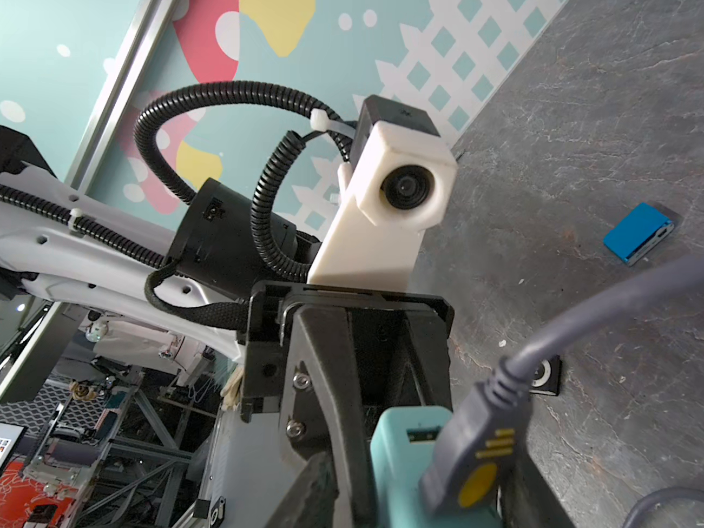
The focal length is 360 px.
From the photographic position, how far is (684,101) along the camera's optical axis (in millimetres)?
267

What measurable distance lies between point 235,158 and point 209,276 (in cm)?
46.1

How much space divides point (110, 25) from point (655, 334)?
2.342 feet

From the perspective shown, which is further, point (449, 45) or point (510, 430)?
point (449, 45)

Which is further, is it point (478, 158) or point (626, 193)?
point (478, 158)

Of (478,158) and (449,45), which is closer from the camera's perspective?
(478,158)

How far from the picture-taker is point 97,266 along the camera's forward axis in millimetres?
307

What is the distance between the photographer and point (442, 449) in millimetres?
77

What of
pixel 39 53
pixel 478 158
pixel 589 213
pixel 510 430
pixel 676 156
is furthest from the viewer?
pixel 39 53

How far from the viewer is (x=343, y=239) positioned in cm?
16.7

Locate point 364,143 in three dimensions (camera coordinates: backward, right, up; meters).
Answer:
(-0.149, 0.006, 0.046)

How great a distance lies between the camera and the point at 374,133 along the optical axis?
5.43 inches

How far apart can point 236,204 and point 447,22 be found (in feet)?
1.679

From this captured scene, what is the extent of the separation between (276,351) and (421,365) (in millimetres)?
66

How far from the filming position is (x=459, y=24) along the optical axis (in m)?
0.565

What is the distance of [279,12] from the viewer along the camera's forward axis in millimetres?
550

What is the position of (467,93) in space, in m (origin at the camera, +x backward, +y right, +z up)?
(-0.618, 0.204, 0.277)

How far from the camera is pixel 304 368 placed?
0.487 feet

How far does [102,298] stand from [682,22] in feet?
1.920

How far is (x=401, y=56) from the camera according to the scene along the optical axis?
23.04 inches

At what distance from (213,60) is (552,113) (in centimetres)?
48.1

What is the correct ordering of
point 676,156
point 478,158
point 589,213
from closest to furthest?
1. point 676,156
2. point 589,213
3. point 478,158

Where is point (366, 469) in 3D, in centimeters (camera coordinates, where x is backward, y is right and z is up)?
(-10.5, 0.5, -5.6)
